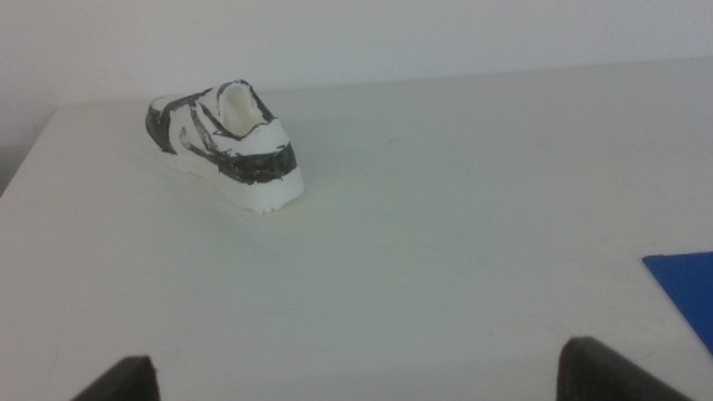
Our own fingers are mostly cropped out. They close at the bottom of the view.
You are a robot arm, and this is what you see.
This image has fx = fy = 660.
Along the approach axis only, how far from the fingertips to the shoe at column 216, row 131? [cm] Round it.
Around 33 centimetres forward.
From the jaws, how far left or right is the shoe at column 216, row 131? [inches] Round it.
My estimate is 3 inches left.
